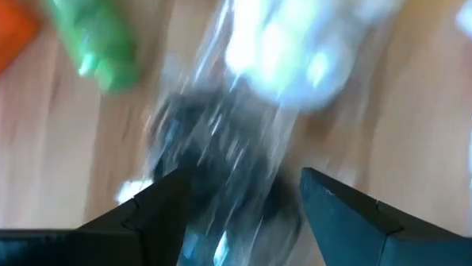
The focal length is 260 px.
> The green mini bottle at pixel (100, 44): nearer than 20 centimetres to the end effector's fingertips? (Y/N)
Y.
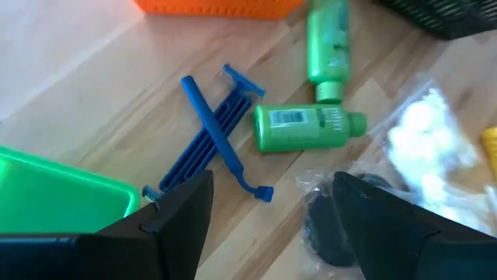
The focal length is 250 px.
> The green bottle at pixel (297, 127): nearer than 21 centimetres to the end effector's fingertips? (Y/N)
Y.
